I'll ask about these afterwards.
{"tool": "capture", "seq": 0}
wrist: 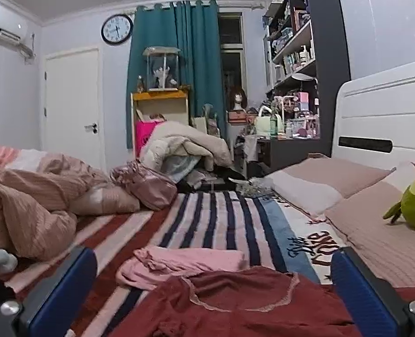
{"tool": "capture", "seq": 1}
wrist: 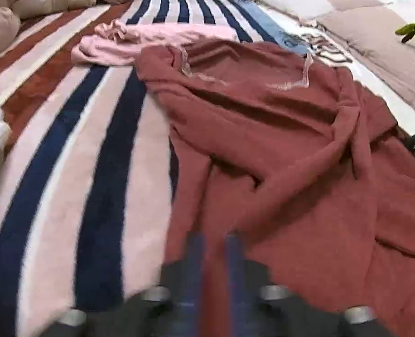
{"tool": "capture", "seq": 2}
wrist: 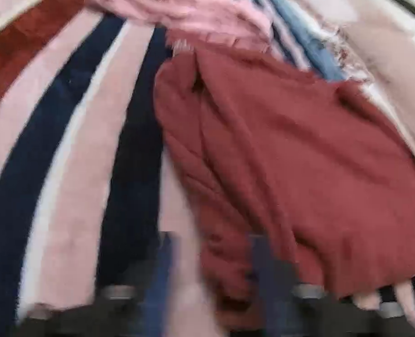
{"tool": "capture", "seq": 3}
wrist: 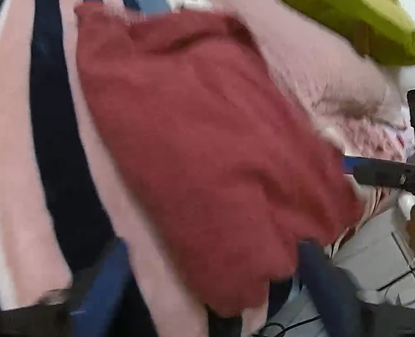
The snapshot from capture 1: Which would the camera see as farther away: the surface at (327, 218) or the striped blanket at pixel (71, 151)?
The striped blanket at pixel (71, 151).
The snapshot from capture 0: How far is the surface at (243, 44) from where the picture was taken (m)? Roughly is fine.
Approx. 3.1 metres.
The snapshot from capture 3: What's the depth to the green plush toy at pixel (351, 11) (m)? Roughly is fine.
Approx. 0.4 metres.
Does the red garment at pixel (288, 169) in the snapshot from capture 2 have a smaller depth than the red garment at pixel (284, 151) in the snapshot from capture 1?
Yes.
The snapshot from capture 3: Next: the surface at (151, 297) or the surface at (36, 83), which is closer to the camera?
The surface at (151, 297).
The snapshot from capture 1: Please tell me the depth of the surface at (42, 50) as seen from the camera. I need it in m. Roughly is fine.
Approx. 0.5 metres.
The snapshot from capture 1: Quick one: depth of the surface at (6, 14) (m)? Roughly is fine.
Approx. 0.5 metres.
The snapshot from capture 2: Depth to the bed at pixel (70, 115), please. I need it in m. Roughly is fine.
Approx. 0.2 metres.
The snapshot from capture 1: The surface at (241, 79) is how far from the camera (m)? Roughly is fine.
Approx. 0.4 metres.
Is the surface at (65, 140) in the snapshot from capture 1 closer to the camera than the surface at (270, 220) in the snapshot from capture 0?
Yes.
